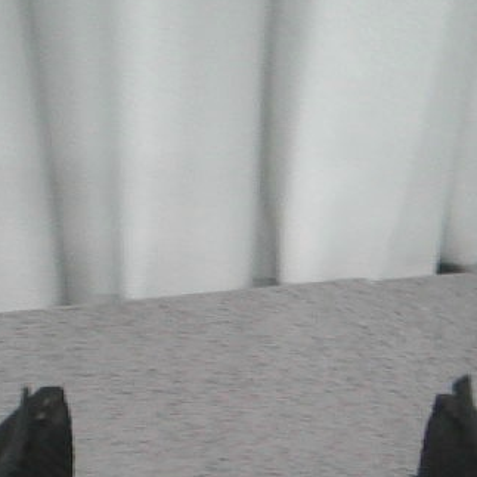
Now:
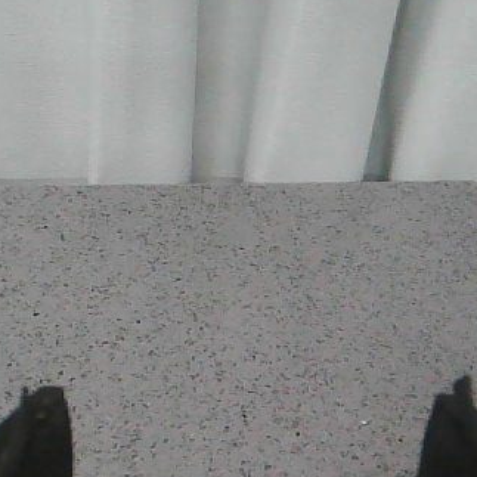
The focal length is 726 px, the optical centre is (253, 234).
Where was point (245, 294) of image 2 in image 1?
[116, 429]
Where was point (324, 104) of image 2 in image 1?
[195, 212]
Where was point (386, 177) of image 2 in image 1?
[275, 282]
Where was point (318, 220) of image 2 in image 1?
[201, 335]
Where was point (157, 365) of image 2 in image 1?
out of view
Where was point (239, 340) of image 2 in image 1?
out of view
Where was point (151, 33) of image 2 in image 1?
out of view
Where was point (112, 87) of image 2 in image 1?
out of view
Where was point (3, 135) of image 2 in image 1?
out of view
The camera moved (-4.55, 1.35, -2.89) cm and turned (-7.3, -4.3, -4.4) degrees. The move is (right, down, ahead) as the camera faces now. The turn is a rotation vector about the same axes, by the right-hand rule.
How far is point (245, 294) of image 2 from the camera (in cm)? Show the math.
Match in image 1: (116, 429)
Lens distortion: small
With the camera's turn undone = (116, 429) rotated by (7.3, 4.3, 4.4) degrees = (164, 322)
Parallax in x = 164 - 245 = -81 px
Pixels from centre = 164 - 253 = -89 px
Depth = (focal length * move right - pixels from centre * move ahead) / parallax = (726 * (-4.55) - (-89) * (-2.89)) / (-81) = (-3303.3 - 257.21) / (-81) = -3560.51 / (-81) = 44.0 cm
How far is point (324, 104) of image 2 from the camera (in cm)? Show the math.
Match in image 1: (195, 212)
Lens distortion: small
With the camera's turn undone = (195, 212) rotated by (7.3, 4.3, 4.4) degrees = (255, 116)
Parallax in x = 255 - 324 = -69 px
Pixels from centre = 255 - 253 = 2 px
Depth = (focal length * move right - pixels from centre * move ahead) / parallax = (726 * (-4.55) - 2 * (-2.89)) / (-69) = (-3303.3 - (-5.78)) / (-69) = -3297.52 / (-69) = 47.8 cm
